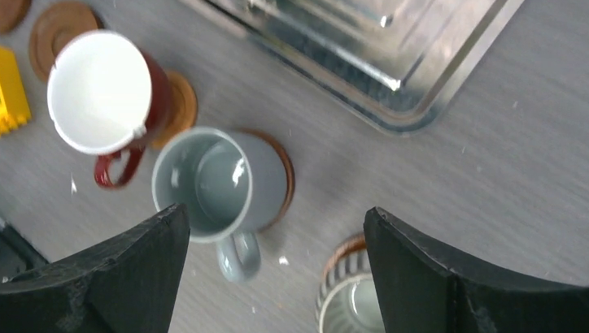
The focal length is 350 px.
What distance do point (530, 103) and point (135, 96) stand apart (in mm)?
357

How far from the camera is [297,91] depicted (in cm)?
36.1

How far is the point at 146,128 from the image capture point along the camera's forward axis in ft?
1.030

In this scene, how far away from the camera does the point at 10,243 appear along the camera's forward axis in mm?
439

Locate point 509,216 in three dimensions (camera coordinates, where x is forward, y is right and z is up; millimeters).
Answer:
(314, 190, -44)

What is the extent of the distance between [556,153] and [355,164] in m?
0.171

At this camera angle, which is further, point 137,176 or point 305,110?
point 137,176

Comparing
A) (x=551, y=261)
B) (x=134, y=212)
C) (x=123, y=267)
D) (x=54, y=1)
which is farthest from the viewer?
(x=54, y=1)

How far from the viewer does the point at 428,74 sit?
33.2cm

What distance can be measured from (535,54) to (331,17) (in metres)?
0.186

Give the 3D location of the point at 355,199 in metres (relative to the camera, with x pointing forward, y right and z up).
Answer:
(0.346, 0.059, -0.032)

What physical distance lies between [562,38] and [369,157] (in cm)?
19.1

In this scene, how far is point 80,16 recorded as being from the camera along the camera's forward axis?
1.365 ft

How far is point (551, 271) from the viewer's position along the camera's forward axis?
0.305m

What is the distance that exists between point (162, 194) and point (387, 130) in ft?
0.691

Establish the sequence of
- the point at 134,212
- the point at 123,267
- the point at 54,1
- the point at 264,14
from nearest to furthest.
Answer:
the point at 123,267, the point at 264,14, the point at 134,212, the point at 54,1

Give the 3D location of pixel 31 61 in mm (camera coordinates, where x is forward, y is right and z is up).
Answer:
(430, -333, 133)

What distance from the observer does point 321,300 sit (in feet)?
0.920

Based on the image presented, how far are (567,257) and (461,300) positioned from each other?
0.311 meters

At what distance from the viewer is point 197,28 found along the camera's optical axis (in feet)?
1.278

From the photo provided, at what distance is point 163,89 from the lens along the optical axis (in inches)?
12.93

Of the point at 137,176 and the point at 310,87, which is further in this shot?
the point at 137,176
